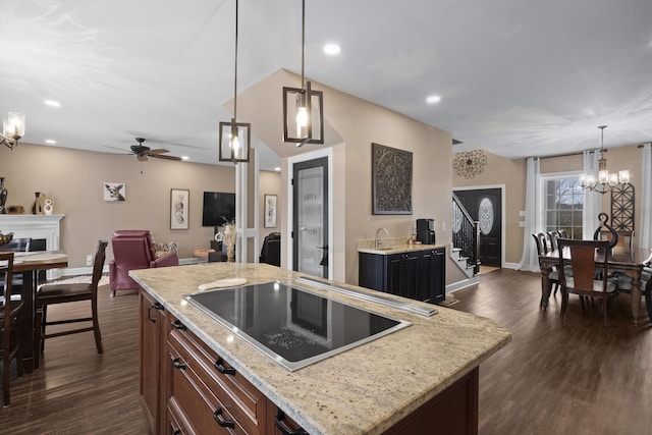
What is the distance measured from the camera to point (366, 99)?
3.95 meters

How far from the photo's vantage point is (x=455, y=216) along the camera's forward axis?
6.85 meters

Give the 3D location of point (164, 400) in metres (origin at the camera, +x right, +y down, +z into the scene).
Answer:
(-0.82, 0.93, 1.61)

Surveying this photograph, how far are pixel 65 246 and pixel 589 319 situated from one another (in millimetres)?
8996

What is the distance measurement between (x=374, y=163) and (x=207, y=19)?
8.02 ft

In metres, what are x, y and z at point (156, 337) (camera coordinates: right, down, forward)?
(-0.92, 0.65, 1.71)

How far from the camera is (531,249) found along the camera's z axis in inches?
294

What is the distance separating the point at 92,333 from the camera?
3531 mm

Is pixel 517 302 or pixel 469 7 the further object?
pixel 517 302

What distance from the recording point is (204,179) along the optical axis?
844cm

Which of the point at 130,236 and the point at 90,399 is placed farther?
the point at 130,236

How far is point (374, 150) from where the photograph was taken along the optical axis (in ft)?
13.5

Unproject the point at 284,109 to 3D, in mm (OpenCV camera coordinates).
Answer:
(-218, -571, 1680)

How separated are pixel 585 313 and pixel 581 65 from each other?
3.14m

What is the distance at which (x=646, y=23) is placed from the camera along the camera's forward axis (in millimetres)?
2447

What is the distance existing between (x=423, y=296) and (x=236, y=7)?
3751 mm

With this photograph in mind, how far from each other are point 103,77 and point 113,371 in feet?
9.40

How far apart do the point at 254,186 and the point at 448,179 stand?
3.29m

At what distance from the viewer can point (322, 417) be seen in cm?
65

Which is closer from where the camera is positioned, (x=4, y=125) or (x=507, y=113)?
(x=4, y=125)

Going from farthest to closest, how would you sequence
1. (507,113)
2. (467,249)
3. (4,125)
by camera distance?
1. (467,249)
2. (507,113)
3. (4,125)

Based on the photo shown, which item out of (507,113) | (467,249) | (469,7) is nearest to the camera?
(469,7)

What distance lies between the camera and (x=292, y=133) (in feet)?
12.6
